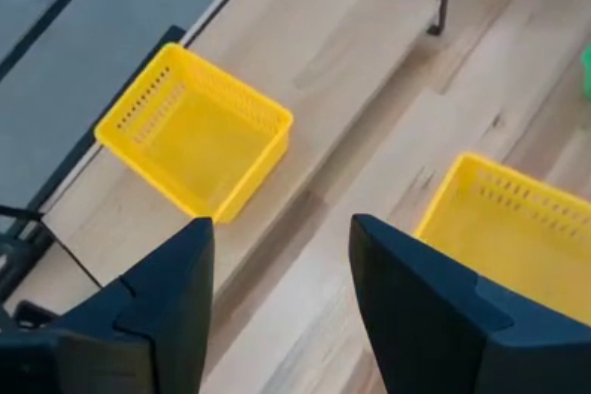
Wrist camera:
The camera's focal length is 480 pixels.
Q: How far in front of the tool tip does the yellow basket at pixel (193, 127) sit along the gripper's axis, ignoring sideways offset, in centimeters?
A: 36.5 centimeters.
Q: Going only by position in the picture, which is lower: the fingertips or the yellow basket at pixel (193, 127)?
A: The fingertips.
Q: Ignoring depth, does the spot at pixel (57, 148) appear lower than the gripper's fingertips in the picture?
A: No.
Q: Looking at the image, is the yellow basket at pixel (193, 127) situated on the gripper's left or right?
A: Left.
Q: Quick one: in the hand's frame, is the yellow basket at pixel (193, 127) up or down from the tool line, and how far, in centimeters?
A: Down by 8.5 centimeters.
